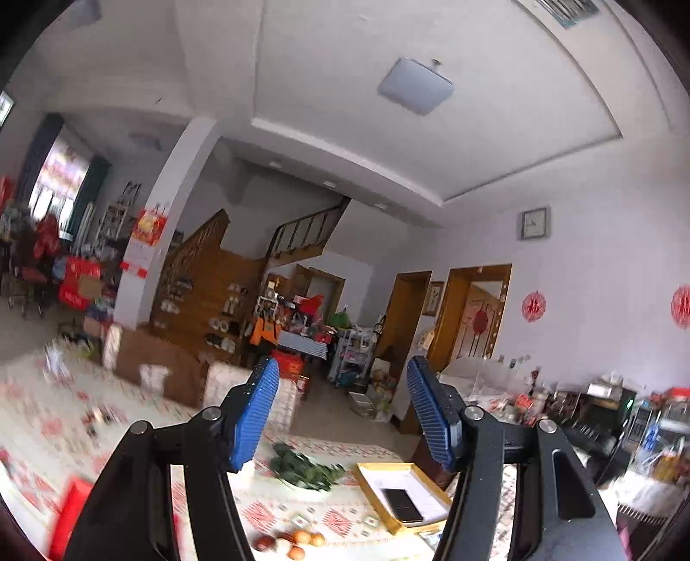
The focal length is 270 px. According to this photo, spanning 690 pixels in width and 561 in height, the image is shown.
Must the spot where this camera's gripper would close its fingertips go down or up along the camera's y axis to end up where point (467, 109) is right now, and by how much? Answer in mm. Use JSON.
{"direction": "up", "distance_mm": 1411}

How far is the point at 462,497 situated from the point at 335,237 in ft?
17.132

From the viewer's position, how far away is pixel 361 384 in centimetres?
402.0

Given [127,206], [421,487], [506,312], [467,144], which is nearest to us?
[421,487]

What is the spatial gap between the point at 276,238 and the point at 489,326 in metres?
3.833

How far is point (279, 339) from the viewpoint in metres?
3.028

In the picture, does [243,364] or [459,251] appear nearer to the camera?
[243,364]

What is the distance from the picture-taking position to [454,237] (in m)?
3.371

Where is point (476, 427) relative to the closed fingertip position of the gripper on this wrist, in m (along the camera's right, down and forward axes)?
(0.040, 0.007, -0.065)

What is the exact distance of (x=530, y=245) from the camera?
2.108 metres

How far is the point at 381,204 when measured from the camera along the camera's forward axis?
160.77 inches

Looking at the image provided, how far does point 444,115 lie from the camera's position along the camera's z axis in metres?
1.673

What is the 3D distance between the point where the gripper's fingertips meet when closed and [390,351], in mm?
4187

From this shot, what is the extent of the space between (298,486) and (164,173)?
299.0cm

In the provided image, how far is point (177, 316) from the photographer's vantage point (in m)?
3.025

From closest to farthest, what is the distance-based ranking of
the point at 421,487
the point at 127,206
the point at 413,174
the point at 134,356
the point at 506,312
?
1. the point at 421,487
2. the point at 134,356
3. the point at 506,312
4. the point at 413,174
5. the point at 127,206

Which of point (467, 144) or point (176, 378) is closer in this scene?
point (176, 378)

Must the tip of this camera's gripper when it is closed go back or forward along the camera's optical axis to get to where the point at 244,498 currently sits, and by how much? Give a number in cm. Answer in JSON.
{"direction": "forward", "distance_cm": 31.5}

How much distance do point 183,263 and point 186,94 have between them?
2.457 m

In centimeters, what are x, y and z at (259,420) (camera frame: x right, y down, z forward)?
(-3.0, 4.6, 8.3)

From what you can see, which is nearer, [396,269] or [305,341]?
[305,341]

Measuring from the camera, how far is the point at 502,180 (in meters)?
2.099

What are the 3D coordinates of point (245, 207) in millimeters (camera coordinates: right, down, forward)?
(-1975, -1674, 4883)

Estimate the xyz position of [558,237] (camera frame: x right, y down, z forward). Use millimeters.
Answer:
(1932, -485, 1778)

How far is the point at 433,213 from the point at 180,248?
3553 millimetres

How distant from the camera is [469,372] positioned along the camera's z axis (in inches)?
71.52

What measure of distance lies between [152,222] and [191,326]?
145.6cm
